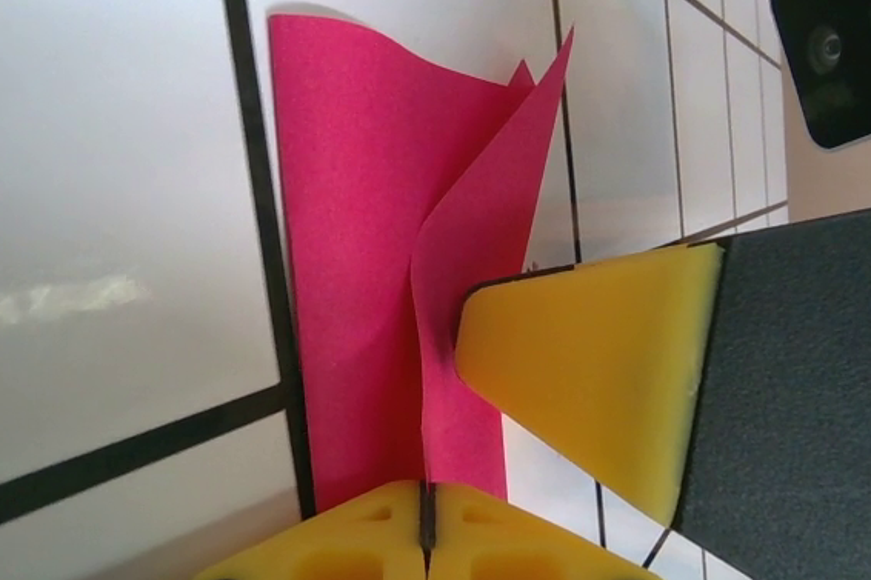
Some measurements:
> How far is the paper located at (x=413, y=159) from the end of the gripper fingers?
[A] 41 mm
[B] 58 mm
[B]
